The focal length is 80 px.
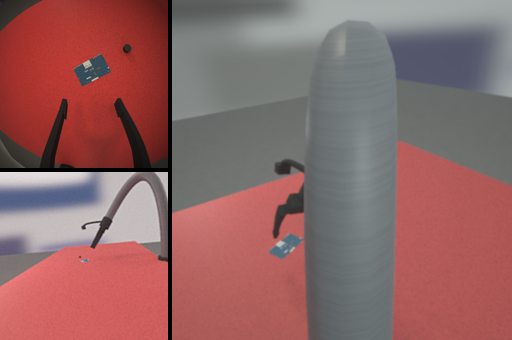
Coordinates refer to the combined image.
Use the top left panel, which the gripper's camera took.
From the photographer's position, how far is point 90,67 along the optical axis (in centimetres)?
21.2

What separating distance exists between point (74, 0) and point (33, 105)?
429 mm

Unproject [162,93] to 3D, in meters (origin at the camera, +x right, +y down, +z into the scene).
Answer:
(0.246, 0.028, 0.178)

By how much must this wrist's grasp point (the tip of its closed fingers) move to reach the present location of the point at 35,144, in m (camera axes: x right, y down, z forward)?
(-0.260, 0.288, 0.163)

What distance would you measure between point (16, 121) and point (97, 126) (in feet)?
1.357

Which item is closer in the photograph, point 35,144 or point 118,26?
point 118,26

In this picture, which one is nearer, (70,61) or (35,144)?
(70,61)

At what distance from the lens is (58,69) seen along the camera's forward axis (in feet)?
0.756

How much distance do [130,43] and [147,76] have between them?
0.100m

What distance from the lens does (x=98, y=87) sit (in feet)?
0.705

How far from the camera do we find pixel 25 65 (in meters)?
0.254

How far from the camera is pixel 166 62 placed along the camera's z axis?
0.165 meters

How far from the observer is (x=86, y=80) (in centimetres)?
21.8

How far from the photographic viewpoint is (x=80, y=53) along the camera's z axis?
8.42 inches

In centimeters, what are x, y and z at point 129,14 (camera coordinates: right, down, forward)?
(15.1, -21.5, 17.0)

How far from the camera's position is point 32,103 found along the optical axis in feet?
0.868

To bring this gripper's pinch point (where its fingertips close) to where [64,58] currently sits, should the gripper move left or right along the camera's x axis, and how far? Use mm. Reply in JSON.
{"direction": "left", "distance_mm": 68}

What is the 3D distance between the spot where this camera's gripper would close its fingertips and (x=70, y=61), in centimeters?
13.5

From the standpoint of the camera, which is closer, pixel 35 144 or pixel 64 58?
pixel 64 58

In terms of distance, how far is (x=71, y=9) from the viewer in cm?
20.1

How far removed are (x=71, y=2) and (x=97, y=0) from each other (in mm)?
94

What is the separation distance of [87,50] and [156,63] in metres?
0.209

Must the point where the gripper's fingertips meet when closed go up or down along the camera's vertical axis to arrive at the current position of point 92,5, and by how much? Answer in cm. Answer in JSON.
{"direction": "up", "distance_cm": 28.9}

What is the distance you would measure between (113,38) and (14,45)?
41.7 centimetres

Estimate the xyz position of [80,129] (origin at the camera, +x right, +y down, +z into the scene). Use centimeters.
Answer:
(-0.8, 14.5, 23.8)
